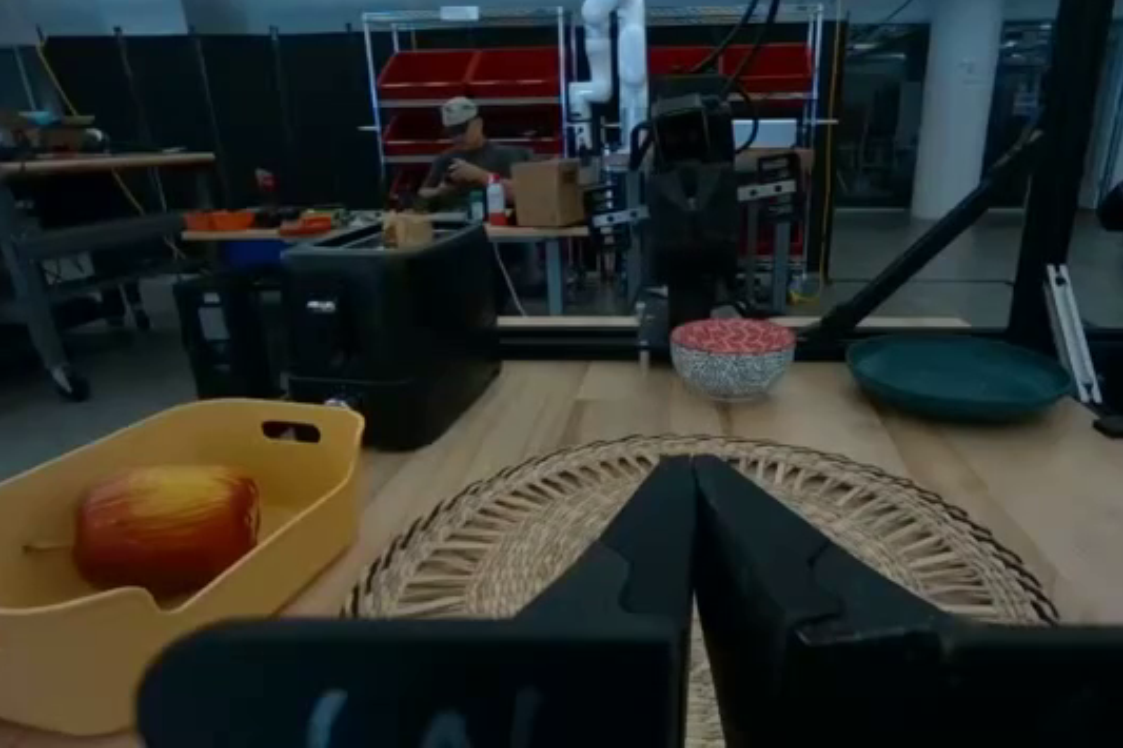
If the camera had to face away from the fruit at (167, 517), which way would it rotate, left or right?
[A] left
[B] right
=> [B] right
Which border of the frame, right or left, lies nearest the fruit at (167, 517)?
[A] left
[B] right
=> [A] left
